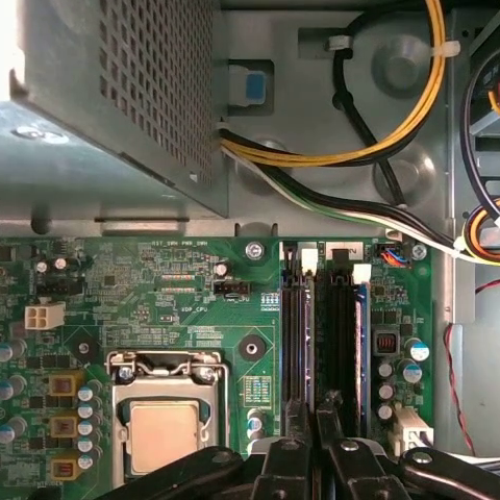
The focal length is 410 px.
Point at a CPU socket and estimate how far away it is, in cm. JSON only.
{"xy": [170, 401], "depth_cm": 17.8}
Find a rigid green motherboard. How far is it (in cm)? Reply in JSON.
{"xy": [113, 356], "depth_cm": 17.9}
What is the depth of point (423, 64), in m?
0.192
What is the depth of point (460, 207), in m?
0.188
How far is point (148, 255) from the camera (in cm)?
18.4
